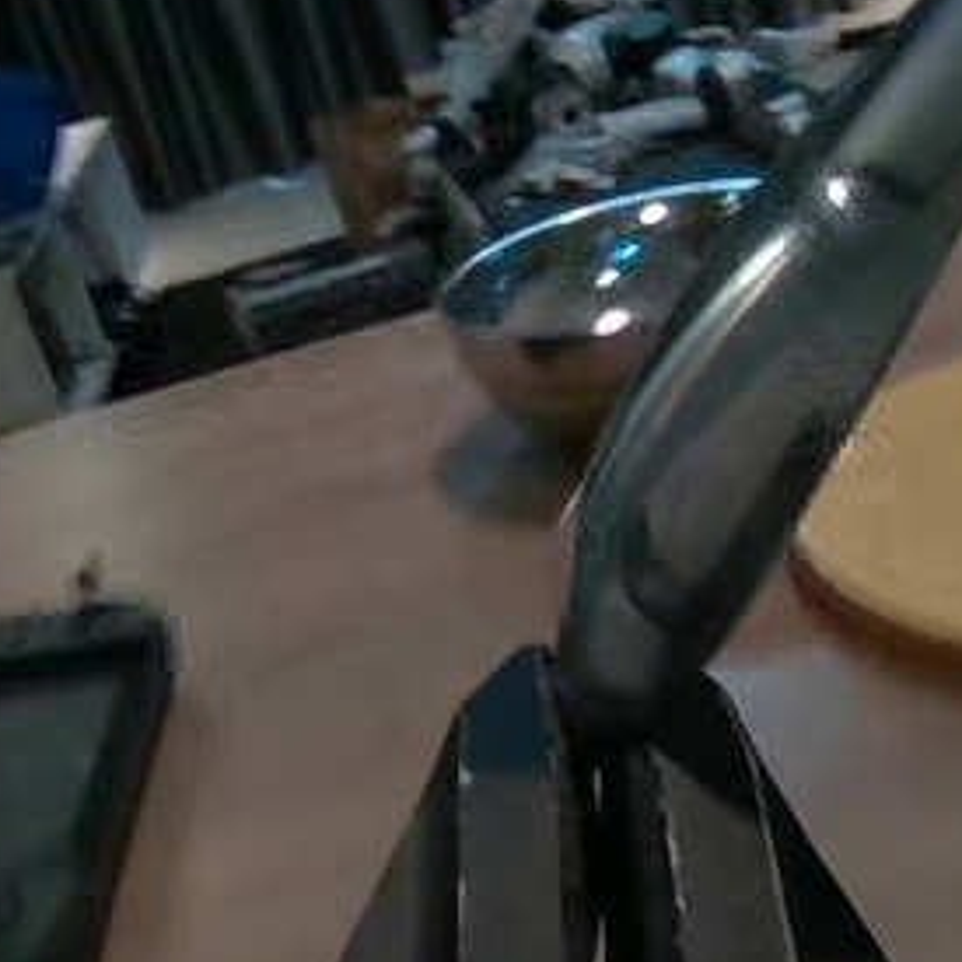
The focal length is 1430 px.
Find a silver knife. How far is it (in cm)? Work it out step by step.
Position in the image: (820, 295)
Edges: (729, 226), (908, 328)
Size in the image = sqrt((908 - 729)**2 + (328 - 226)**2) = 206 px
Real size ~ 1.3 cm
Distance = focal length * real size / size in the image = 1430 * 1.3 / 206 = 9.0 cm
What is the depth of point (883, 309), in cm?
8.4
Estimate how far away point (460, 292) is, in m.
0.582
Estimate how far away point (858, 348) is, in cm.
8.4
